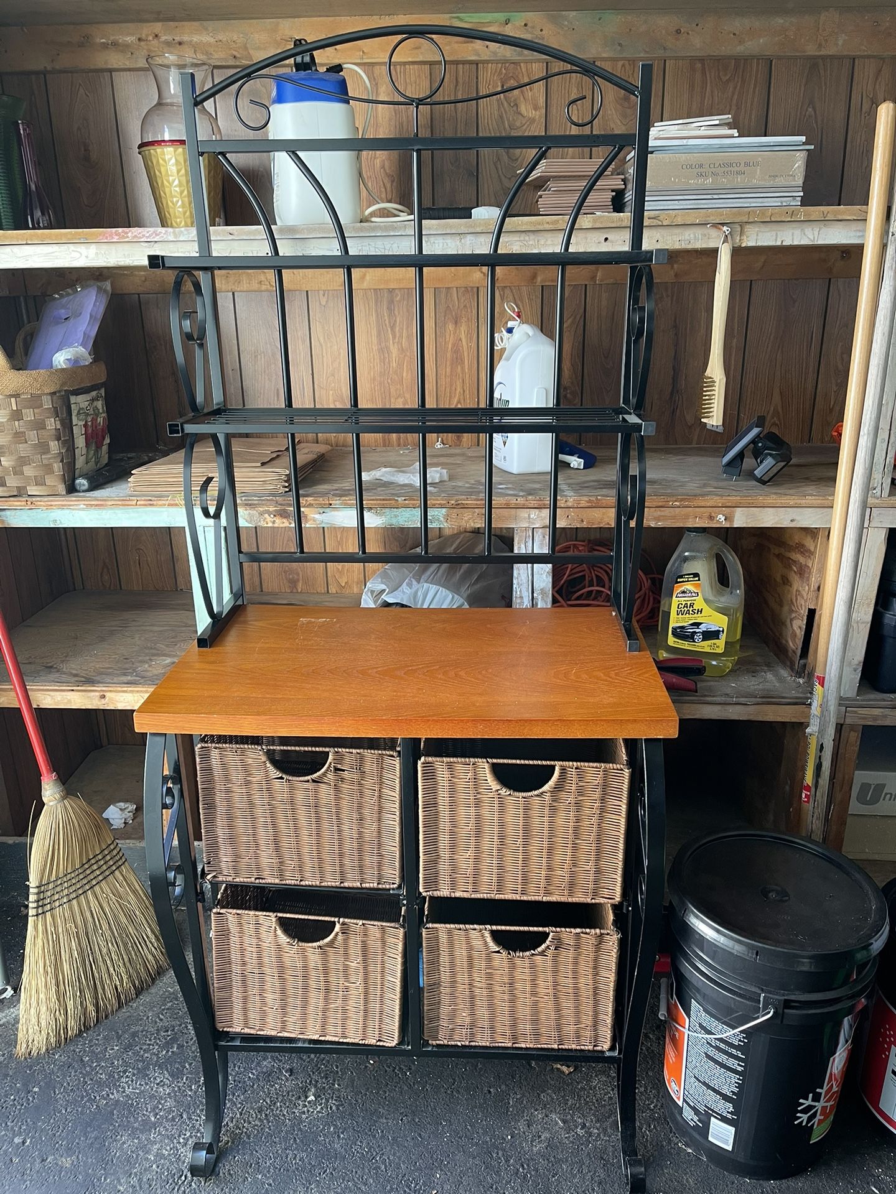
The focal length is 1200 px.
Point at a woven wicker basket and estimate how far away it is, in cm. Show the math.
Position in the image: (522, 821)
Edge pixels: (422, 818), (625, 823)
Size in the image = √((625 − 422)² + (823 − 818)²) = 203 px
Actual size ≈ 27.0 cm
Distance = focal length × actual size / size in the image = 1200 × 27.0 / 203 = 159.6 cm
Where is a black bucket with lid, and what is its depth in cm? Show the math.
Position in the image: (765, 995)
Edge pixels: (748, 1176), (779, 835)
Size in the image = √((779 − 748)² + (1176 − 835)²) = 342 px
Actual size ≈ 48.1 cm
Distance = focal length × actual size / size in the image = 1200 × 48.1 / 342 = 168.8 cm
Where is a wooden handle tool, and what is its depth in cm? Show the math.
Position in the image: (717, 341)
Edge pixels: (712, 429), (727, 226)
Size in the image = √((727 − 712)² + (429 − 226)²) = 204 px
Actual size ≈ 31.4 cm
Distance = focal length × actual size / size in the image = 1200 × 31.4 / 204 = 184.7 cm
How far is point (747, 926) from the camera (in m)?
1.663
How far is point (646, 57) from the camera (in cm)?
210.7
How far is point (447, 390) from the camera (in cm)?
234.4
